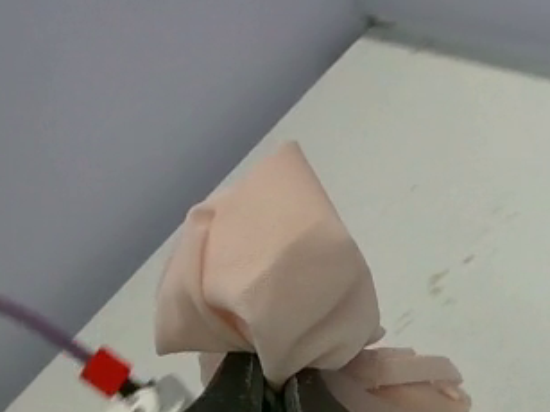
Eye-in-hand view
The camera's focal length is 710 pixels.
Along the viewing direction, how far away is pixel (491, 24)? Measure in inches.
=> 28.5
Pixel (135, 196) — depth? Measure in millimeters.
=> 769
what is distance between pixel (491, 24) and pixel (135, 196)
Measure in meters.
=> 0.412
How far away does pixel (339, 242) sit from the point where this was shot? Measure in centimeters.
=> 12.1
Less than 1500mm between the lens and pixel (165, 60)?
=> Yes.
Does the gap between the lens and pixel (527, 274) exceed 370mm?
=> Yes.
